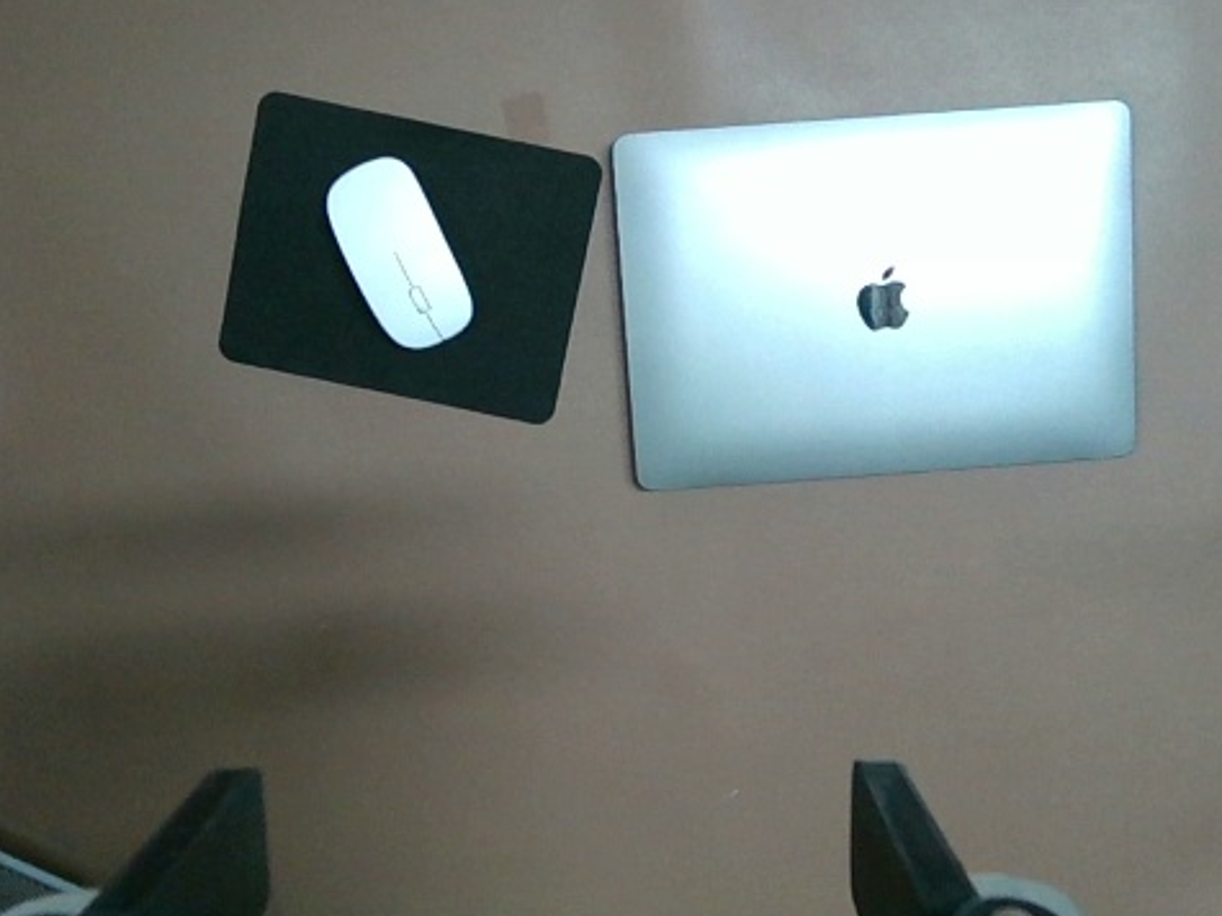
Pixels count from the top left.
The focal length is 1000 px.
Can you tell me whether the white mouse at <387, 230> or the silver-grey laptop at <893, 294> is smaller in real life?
the white mouse
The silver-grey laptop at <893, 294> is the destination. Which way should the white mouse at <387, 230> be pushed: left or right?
right
